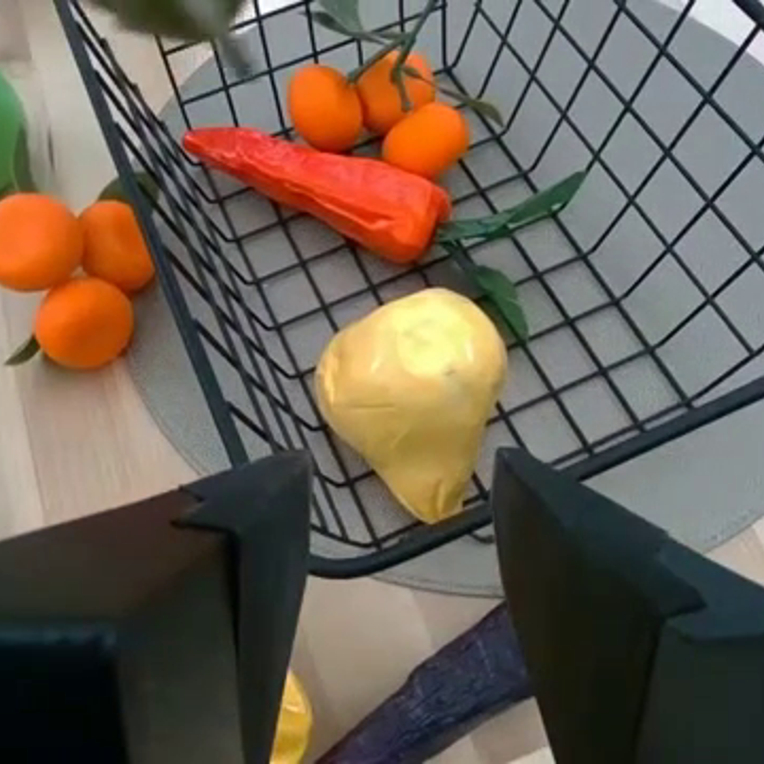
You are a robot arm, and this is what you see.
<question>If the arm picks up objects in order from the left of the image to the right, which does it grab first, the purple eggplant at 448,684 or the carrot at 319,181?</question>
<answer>the carrot</answer>
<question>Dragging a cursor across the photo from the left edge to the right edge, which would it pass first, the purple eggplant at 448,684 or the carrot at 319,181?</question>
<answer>the carrot</answer>
